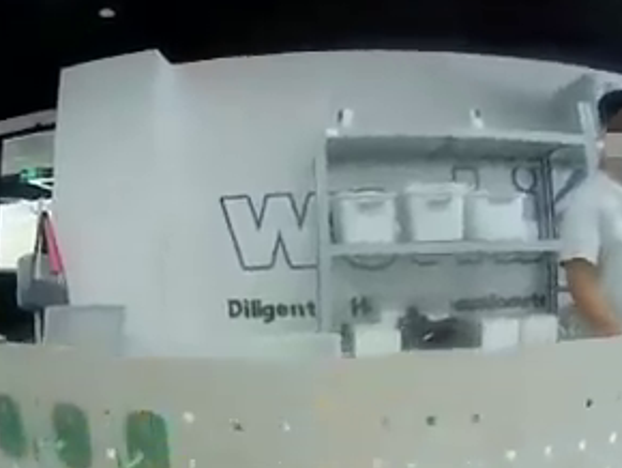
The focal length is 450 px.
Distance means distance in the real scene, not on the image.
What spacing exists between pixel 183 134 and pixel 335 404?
111.57 inches

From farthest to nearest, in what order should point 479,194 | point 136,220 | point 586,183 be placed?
point 136,220
point 479,194
point 586,183

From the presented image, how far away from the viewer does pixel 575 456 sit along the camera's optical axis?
0.219 meters

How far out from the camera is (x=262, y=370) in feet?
0.740

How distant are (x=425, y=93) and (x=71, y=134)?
7.607 ft

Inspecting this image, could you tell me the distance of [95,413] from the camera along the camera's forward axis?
0.738 feet

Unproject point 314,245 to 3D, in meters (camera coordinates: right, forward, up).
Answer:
(0.021, 2.760, -0.071)

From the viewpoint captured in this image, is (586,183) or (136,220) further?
(136,220)

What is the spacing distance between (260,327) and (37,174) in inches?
93.65

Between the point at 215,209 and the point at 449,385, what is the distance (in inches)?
104.72

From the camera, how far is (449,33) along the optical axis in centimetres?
273.0

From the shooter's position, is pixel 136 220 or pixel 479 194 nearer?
pixel 479 194

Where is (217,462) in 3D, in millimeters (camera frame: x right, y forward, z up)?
(-48, 223, -125)

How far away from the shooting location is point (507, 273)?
2.647 m

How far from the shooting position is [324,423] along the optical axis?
223 mm

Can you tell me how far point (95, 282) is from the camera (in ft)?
8.295

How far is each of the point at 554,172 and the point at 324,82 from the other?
1629mm

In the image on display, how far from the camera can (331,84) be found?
2841mm

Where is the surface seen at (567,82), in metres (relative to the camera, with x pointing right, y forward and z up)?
(1.898, 2.810, 1.114)

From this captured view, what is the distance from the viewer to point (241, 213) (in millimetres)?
2786

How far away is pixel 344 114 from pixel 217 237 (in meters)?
1.114

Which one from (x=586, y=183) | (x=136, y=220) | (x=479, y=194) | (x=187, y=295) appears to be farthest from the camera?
(x=187, y=295)
